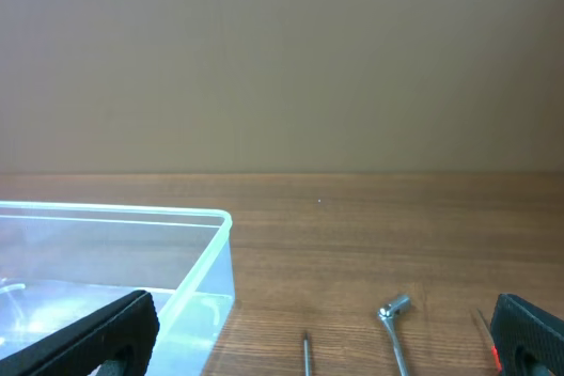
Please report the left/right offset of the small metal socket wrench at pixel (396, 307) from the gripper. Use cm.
Right: 6.5 cm.
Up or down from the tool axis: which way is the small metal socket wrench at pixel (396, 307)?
Down.
